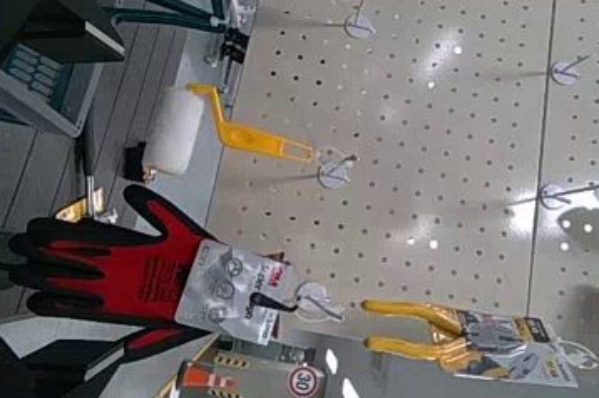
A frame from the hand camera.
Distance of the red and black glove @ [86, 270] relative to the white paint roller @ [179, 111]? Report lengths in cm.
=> It comes to 16.1 cm.
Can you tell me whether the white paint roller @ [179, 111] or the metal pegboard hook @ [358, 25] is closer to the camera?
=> the white paint roller
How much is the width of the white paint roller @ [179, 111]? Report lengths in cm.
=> Somewhere near 4.2 cm.
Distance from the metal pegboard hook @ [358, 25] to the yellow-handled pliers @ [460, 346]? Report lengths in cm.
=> About 39.7 cm, straight-line.
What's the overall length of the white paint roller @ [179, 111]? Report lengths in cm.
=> I'd say 8.1 cm.
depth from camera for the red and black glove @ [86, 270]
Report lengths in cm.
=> It's roughly 30.1 cm from the lens.
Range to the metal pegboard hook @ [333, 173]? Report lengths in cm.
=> About 43.7 cm from the camera.
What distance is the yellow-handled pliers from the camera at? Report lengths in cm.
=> Close to 32.7 cm.
